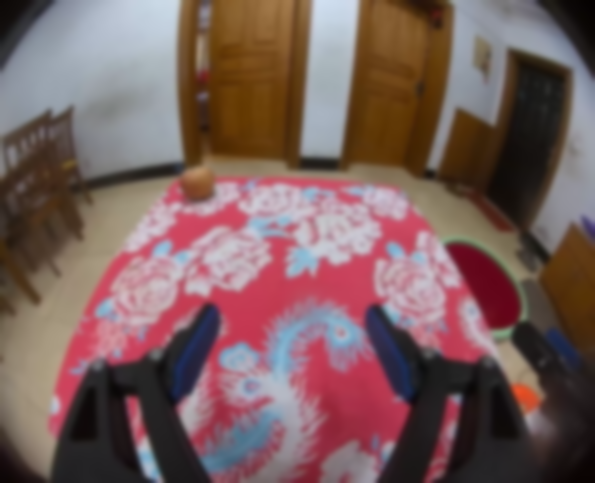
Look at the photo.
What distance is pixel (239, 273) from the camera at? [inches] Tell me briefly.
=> In camera coordinates, pixel (239, 273) has a depth of 11.0 inches.
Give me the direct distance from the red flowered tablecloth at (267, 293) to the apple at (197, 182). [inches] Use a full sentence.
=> The red flowered tablecloth at (267, 293) and the apple at (197, 182) are 10.1 inches apart.
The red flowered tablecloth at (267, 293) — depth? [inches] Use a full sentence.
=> The camera's distance to the red flowered tablecloth at (267, 293) comes out to 10.2 inches.
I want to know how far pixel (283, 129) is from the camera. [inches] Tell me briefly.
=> The scene depth at pixel (283, 129) is 72.3 inches.
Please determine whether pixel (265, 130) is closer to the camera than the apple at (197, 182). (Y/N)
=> N
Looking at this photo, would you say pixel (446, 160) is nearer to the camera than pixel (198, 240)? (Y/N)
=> N
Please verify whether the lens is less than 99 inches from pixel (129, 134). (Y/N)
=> Y
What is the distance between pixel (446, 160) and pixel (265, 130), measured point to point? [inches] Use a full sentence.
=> A string stretched from pixel (446, 160) to pixel (265, 130) would measure 74.4 inches.
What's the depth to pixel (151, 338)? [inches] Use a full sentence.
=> In this image, the depth of pixel (151, 338) is roughly 7.7 inches.
